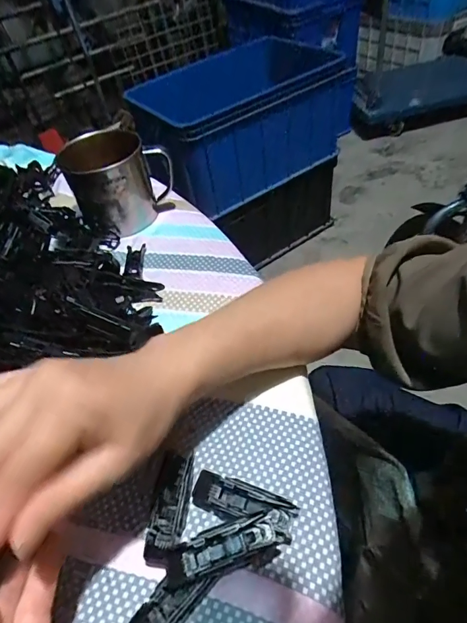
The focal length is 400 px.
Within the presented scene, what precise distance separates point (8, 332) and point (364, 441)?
1.373 ft

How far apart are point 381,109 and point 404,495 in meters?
1.923

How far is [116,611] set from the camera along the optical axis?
0.234 meters

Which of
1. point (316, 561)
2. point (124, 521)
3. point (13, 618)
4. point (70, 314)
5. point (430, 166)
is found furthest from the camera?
point (430, 166)

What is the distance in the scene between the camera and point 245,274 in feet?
1.333

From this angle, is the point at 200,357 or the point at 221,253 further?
the point at 221,253

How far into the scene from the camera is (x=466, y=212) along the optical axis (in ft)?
3.198

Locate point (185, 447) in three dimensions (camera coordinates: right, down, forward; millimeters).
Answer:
(-35, 99, 291)

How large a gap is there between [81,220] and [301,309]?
1.003 feet

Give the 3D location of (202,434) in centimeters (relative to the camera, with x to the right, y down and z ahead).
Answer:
(-2.3, 9.2, 29.6)

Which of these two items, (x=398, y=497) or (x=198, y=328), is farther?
(x=398, y=497)

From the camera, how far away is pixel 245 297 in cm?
30.6

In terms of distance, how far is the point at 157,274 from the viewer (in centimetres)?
41.8

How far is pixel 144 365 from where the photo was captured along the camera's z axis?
23.7 cm

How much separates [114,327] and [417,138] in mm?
2215

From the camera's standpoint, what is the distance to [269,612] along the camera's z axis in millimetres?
224

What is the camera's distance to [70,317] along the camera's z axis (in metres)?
0.334

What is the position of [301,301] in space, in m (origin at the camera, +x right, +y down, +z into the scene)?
(0.054, -0.008, 0.319)

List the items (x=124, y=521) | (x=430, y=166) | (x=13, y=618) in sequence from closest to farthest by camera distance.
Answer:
(x=13, y=618) → (x=124, y=521) → (x=430, y=166)

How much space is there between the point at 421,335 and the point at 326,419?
10.34 inches

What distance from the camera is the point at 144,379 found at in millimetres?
226

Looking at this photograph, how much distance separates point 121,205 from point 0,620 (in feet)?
1.224

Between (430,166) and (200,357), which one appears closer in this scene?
(200,357)
